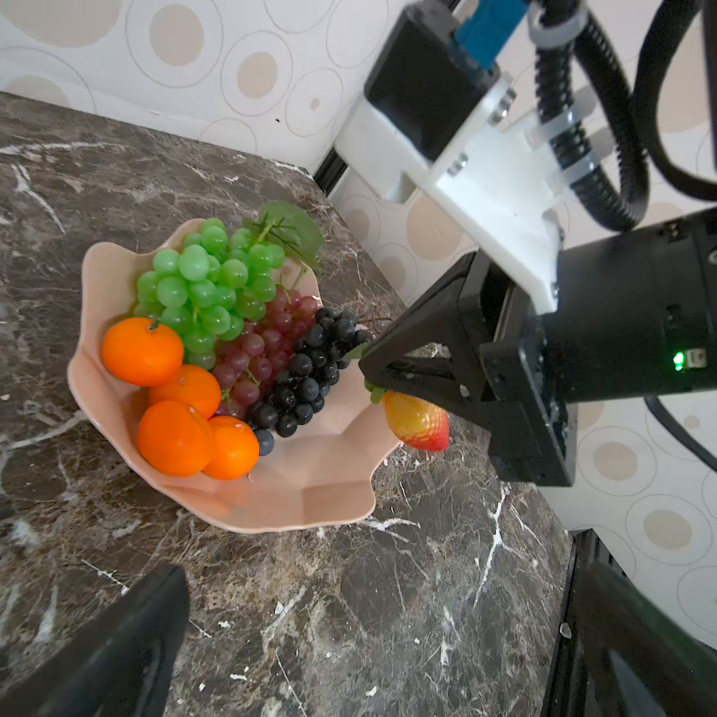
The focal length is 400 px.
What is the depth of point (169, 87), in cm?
46.8
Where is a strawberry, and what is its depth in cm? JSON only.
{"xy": [417, 422], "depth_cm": 22.0}
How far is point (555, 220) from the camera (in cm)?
14.7
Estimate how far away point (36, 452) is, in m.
0.230
